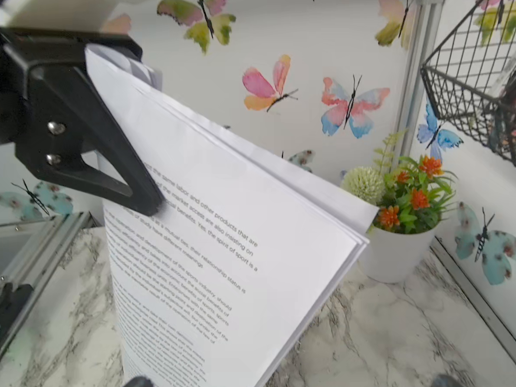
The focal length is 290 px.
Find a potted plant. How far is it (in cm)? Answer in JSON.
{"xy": [412, 192], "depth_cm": 39.1}
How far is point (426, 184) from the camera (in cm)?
37.8
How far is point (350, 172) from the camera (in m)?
0.422
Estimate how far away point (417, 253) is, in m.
0.415
